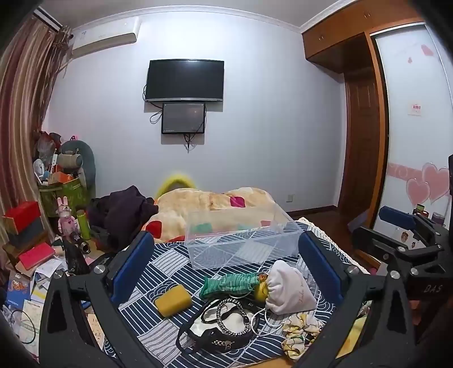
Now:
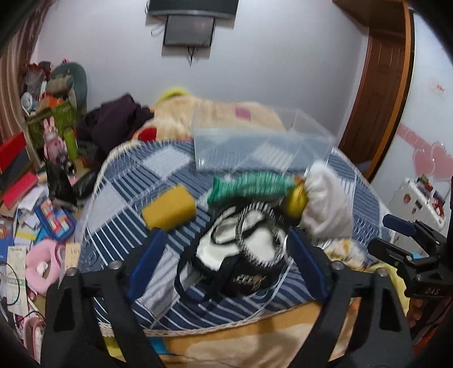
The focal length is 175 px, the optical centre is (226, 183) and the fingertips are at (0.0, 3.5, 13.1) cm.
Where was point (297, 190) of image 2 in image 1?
[261, 284]
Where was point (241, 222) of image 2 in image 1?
[219, 309]
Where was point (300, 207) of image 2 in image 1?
[265, 295]
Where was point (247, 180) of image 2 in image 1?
[224, 282]
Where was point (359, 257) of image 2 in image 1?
[318, 323]
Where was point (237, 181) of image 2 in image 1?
[218, 282]
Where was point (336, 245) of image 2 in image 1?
[293, 319]
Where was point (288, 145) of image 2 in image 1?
[268, 240]
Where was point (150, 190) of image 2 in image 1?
[159, 284]
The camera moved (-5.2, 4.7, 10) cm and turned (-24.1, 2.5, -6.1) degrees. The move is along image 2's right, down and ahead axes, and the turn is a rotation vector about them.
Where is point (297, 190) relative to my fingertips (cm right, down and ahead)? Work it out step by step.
Same point in image 1: (261, 284)
Lens distortion: large, but it has little effect on this depth
With the camera's turn undone = (261, 284) rotated by (24.1, -2.5, 6.1) degrees = (243, 203)
Parallax in x = 243 - 297 = -54 px
Pixels from centre = 243 - 226 = 17 px
Depth = (focal length × move right - pixels from centre × move ahead) / parallax = (175 × (-5.2) - 17 × 10) / (-54) = (-910 - 170) / (-54) = -1080 / (-54) = 20.0 cm
Right of the camera ≈ 8.6 cm
Down from the camera ≈ 0.9 cm
From the fingertips = (right, down, depth) - fingertips = (8.6, 0.9, 20.0) - (0.0, 3.5, 13.1) = (8.6, -2.6, 6.9) cm
Between the fingers? no
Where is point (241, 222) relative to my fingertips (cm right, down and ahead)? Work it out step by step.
Same point in image 1: (219, 309)
Lens distortion: too large to triangulate
Depth by eye ≈ 17.9 cm
Right of the camera = (x - centre x) × depth / focal length = (241 - 226) × 17.9 / 175 = 1.5 cm
Down from the camera = (y - centre y) × depth / focal length = (222 - 183) × 17.9 / 175 = 4.0 cm
From the fingertips = (right, down, depth) - fingertips = (1.5, 4.0, 17.9) - (0.0, 3.5, 13.1) = (1.5, 0.5, 4.8) cm
Between the fingers? no
